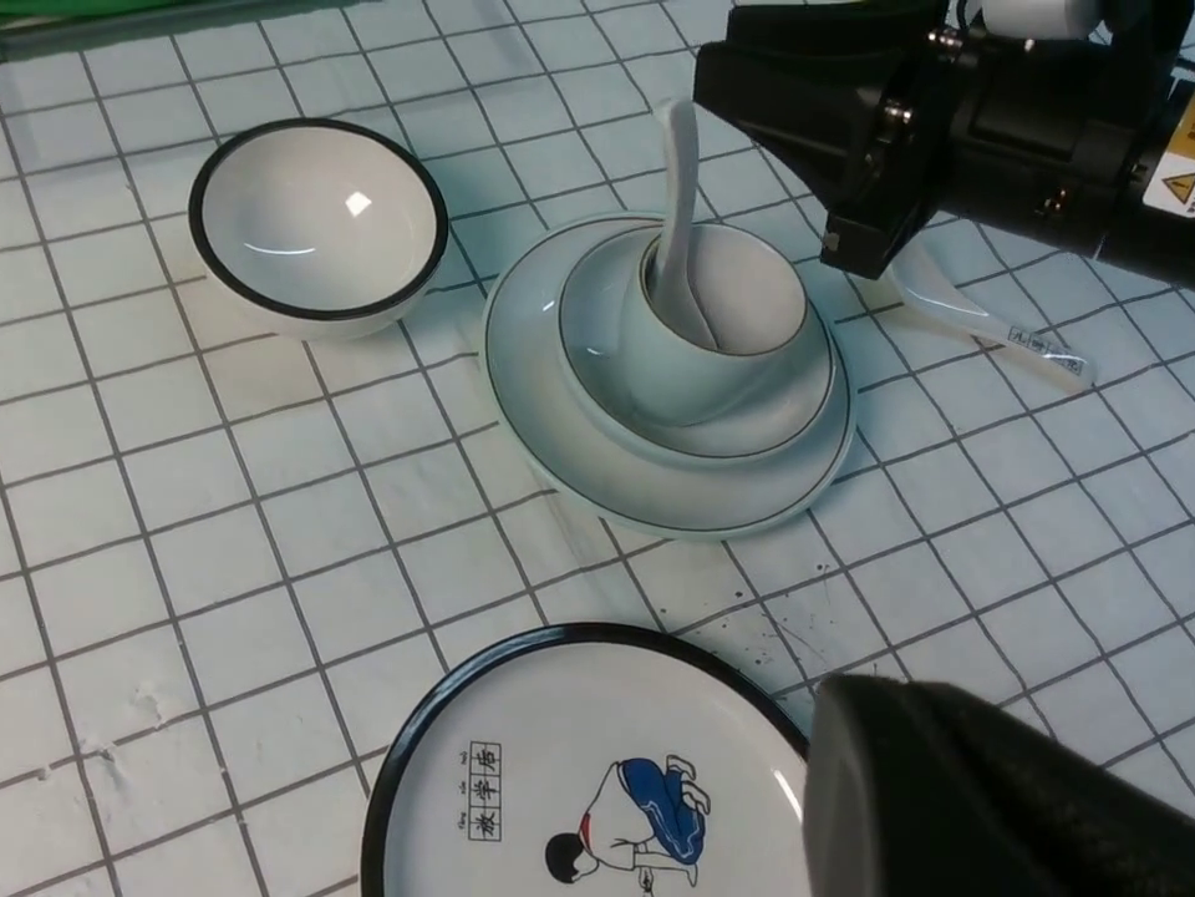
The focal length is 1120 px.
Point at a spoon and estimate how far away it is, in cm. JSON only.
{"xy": [674, 300], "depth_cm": 47.4}
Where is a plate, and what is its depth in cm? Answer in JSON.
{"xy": [590, 776], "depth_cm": 44.5}
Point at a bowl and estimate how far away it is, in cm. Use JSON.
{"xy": [319, 219], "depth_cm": 53.0}
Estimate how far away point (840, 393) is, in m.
0.549
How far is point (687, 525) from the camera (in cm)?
50.2
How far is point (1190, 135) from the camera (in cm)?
33.1
